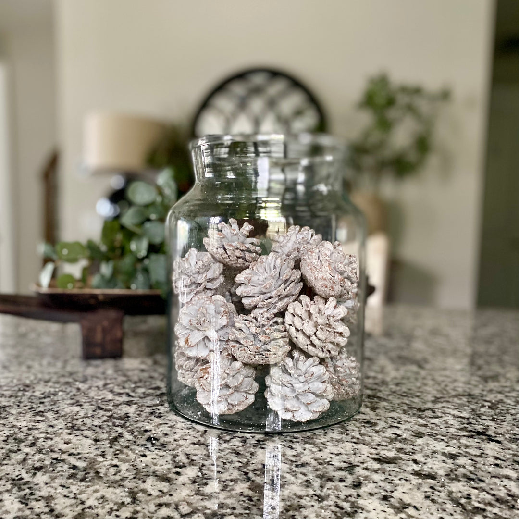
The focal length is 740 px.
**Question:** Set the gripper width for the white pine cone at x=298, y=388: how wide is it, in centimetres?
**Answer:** 5.4 cm

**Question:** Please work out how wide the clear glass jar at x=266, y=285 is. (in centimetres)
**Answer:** 16.5 cm

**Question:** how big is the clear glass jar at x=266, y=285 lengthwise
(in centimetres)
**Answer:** 25.2 cm

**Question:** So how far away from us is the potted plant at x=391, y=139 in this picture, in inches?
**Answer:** 114.3 in

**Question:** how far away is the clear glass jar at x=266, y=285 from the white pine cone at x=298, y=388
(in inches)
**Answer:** 3.5 in

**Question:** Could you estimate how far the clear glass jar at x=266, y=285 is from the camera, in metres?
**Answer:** 0.607 m

